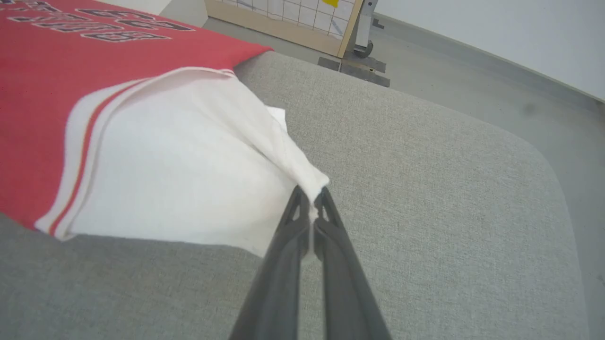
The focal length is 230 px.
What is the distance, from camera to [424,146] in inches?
10.70

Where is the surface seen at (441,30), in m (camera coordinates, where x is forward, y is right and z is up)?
(0.812, 0.493, 0.495)

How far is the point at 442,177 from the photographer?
0.257m

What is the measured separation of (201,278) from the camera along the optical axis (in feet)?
0.564

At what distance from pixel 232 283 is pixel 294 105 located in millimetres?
184

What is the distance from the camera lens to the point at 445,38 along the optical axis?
2.742 ft

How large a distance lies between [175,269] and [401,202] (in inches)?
8.11

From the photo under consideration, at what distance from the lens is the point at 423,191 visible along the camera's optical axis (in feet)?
0.798

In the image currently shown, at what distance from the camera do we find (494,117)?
860mm

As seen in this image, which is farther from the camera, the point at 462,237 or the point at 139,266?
the point at 462,237

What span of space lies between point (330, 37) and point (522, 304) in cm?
76.0

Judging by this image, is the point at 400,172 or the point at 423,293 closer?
the point at 423,293

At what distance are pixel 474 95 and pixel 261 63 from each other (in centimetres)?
94.7

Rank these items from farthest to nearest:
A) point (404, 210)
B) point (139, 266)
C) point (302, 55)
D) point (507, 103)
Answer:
point (507, 103), point (302, 55), point (404, 210), point (139, 266)

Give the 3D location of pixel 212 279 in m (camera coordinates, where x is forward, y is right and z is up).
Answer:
(0.173, -0.067, -0.082)

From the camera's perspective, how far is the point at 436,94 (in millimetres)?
860

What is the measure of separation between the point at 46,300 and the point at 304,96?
278mm

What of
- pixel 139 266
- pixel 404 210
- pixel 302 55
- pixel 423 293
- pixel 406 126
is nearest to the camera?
pixel 139 266

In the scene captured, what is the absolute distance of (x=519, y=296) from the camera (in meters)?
0.220

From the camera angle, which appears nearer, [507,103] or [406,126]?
[406,126]

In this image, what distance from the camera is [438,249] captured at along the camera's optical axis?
220 millimetres

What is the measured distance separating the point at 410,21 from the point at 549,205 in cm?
77.6

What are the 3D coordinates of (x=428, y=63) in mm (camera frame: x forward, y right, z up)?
(912, 499, 418)
